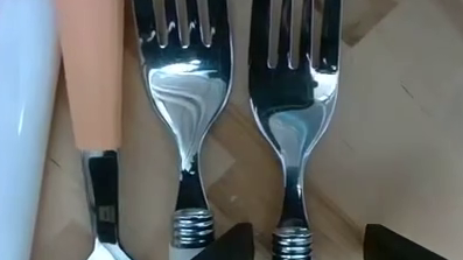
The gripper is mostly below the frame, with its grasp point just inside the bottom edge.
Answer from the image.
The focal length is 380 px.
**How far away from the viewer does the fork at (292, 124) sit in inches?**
3.9 inches

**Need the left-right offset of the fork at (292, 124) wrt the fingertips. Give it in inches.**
0.3 inches to the left

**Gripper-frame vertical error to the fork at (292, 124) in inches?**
1.3 inches up

